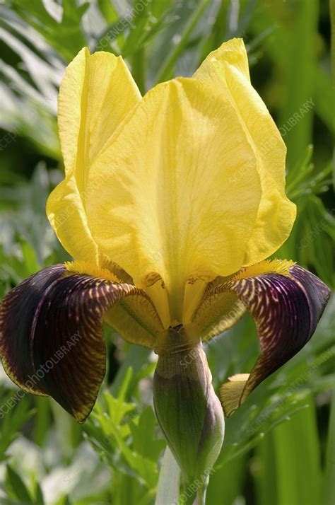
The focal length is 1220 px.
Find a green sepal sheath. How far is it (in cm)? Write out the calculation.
Pixel: (187, 404)
Opposite edges: (173, 329), (201, 474)
Apparent span = √((201 − 173)² + (474 − 329)²) = 148 px
Actual span ≈ 4.1 cm
Distance from the camera = focal length × actual span ÷ apparent span = 1220 × 4.1 ÷ 148 = 33.8 cm
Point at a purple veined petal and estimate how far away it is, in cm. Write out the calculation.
Pixel: (274, 323)
Opposite edges: (227, 415), (301, 268)
Apparent span = √((301 − 227)² + (415 − 268)²) = 165 px
Actual span ≈ 4.4 cm
Distance from the camera = focal length × actual span ÷ apparent span = 1220 × 4.4 ÷ 165 = 32.5 cm
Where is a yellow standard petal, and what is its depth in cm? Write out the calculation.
Pixel: (175, 191)
Opposite edges: (162, 318), (192, 80)
Apparent span = √((192 − 162)² + (318 − 80)²) = 240 px
Actual span ≈ 6.5 cm
Distance from the camera = focal length × actual span ÷ apparent span = 1220 × 6.5 ÷ 240 = 33.0 cm
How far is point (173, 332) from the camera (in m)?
0.346
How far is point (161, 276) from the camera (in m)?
0.348
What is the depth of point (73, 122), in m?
0.346
